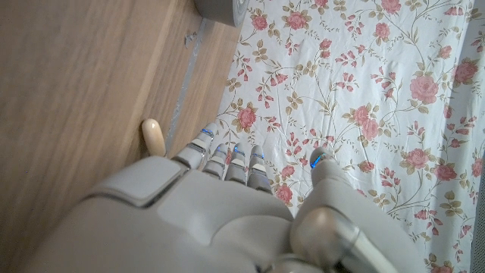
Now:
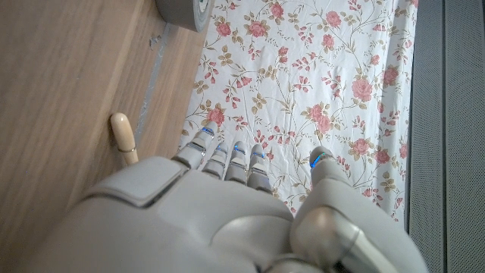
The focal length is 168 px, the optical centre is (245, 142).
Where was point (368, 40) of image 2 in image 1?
[437, 28]
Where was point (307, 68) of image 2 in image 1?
[353, 64]
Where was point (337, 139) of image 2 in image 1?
[386, 148]
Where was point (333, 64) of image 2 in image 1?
[386, 59]
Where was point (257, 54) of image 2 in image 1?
[295, 49]
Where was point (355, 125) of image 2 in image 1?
[410, 132]
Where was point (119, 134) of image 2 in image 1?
[150, 142]
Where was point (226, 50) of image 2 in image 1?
[262, 45]
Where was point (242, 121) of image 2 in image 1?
[275, 122]
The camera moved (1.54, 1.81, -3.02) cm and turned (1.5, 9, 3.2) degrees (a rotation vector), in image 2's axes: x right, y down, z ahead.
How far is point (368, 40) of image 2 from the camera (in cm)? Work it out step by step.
In image 1: (437, 28)
Lens distortion: small, but non-square pixels can throw off triangulation
Depth ≈ 66.4 cm
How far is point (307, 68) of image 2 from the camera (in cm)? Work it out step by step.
In image 1: (353, 64)
Lens distortion: small, but non-square pixels can throw off triangulation
Depth ≈ 62.0 cm
